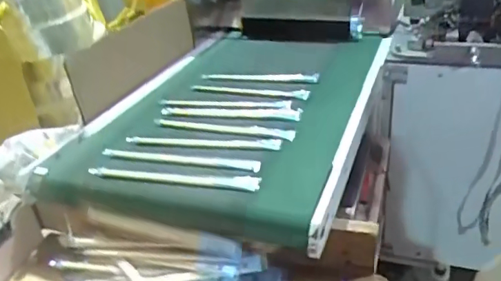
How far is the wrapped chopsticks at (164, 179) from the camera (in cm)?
63.9
